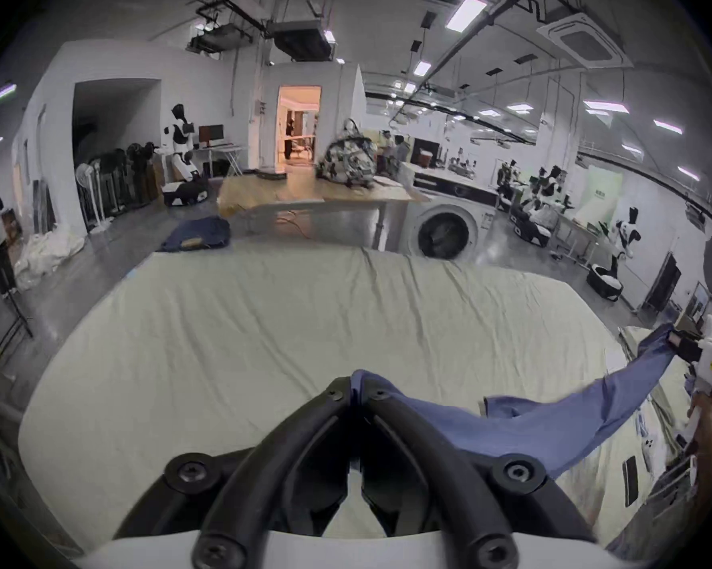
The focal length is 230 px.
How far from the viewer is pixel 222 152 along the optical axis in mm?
3962

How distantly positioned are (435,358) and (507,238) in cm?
415.1

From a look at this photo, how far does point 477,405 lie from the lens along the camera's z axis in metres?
0.391

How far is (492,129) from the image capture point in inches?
215.50

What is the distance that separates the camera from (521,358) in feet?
1.625

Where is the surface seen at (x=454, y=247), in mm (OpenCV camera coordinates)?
(676, -252, 1453)

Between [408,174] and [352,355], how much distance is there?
1.187m

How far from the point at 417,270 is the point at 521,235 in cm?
410.6

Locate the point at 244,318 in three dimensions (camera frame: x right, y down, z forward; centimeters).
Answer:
(-26.0, 8.0, 48.9)

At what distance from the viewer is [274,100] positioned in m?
4.428

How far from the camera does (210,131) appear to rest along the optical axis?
3542 millimetres

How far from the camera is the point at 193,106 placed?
2.974 m

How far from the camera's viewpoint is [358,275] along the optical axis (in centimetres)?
71.9

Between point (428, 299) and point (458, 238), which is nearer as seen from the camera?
point (428, 299)

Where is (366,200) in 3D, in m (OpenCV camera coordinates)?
(0.047, -0.359, 0.927)

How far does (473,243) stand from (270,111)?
6153 millimetres

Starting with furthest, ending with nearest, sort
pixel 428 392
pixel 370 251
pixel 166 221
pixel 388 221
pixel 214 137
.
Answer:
pixel 214 137 > pixel 166 221 > pixel 388 221 > pixel 370 251 > pixel 428 392

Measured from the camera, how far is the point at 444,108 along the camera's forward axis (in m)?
5.487

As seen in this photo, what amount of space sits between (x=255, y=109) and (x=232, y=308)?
6.194 metres

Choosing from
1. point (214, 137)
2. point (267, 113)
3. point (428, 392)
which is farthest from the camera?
point (267, 113)

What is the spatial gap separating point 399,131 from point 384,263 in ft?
24.104

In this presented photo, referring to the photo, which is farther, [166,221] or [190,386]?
[166,221]

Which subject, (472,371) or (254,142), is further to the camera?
(254,142)
